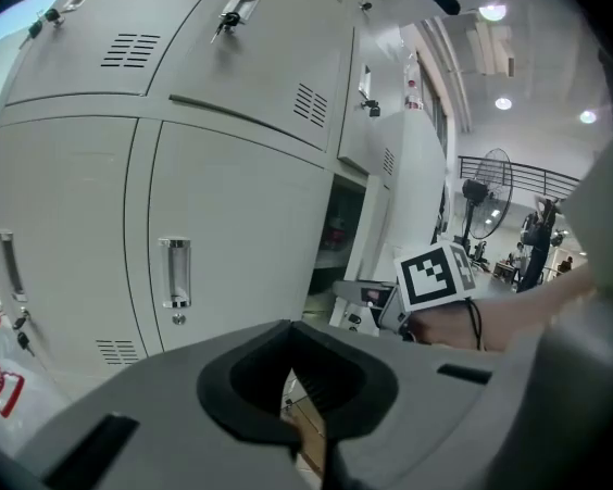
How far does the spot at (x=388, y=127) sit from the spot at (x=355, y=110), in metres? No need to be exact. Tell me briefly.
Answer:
Roughly 0.16 m.
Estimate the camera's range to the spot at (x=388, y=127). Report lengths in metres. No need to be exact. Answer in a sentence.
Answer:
That's 0.39 m.
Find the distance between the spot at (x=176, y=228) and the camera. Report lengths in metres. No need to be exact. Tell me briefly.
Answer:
Approximately 0.18 m.
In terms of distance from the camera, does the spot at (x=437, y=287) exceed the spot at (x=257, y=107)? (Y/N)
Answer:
N
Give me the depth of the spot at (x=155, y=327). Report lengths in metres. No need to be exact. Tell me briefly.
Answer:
About 0.18 m from the camera.
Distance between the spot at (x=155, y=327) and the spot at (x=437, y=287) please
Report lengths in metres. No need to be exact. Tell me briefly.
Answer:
Approximately 0.38 m.
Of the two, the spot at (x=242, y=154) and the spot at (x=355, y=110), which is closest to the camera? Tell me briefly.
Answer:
The spot at (x=242, y=154), I think.
